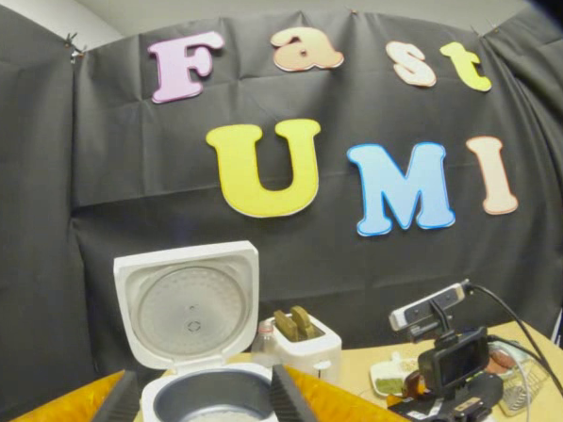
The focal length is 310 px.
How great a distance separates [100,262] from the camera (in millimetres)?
859

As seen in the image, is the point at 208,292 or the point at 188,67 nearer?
the point at 208,292

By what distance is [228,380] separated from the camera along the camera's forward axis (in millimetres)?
498

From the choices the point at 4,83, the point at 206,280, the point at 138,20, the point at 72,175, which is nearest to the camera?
the point at 206,280

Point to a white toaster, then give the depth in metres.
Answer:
(307, 348), 0.592 metres

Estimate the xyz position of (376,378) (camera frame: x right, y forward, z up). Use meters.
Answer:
(0.274, 0.630, -0.456)

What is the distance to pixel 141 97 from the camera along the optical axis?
0.929 metres

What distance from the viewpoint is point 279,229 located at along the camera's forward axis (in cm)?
92.1

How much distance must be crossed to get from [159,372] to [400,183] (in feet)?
3.671

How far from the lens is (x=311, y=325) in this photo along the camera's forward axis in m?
0.665

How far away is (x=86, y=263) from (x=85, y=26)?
2125 millimetres

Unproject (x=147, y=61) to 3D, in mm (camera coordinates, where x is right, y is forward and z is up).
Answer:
(-461, 950, 675)

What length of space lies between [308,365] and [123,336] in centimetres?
68.7

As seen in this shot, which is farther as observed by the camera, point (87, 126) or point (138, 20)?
point (138, 20)

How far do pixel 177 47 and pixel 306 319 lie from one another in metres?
1.141

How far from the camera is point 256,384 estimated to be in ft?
1.589

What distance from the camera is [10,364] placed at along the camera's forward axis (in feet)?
1.514

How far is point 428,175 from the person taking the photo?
95.0 centimetres

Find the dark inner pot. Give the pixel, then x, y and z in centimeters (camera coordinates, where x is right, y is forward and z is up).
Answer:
(214, 402), at (-11.1, 49.1, -44.5)
